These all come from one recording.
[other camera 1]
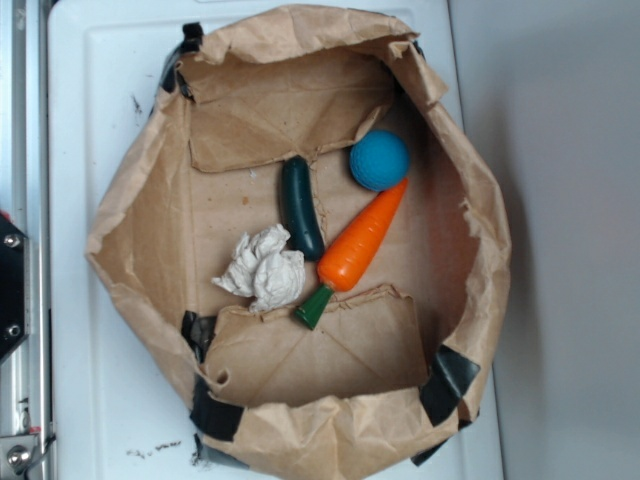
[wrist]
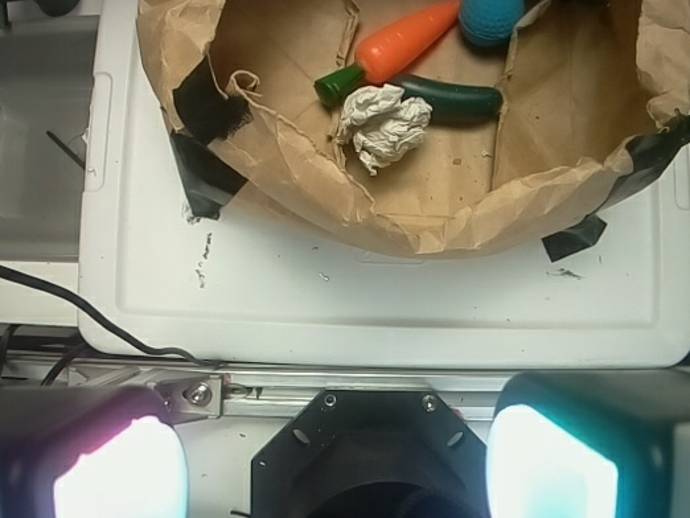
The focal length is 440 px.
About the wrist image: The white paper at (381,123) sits 24.0 cm from the camera.
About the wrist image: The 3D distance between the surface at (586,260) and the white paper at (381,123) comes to 16.3 cm.
